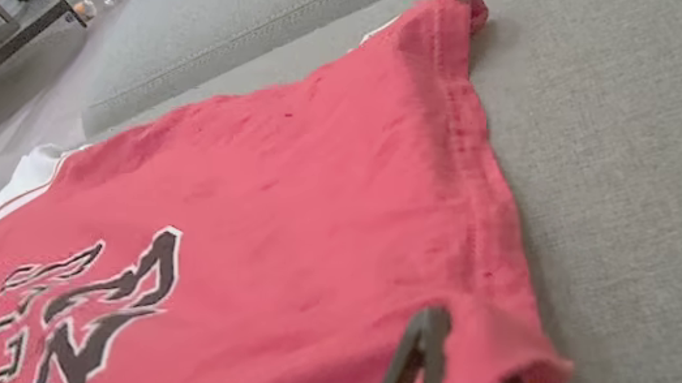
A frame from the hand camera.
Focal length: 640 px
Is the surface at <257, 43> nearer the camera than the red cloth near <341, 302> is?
no

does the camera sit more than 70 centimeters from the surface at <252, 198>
no

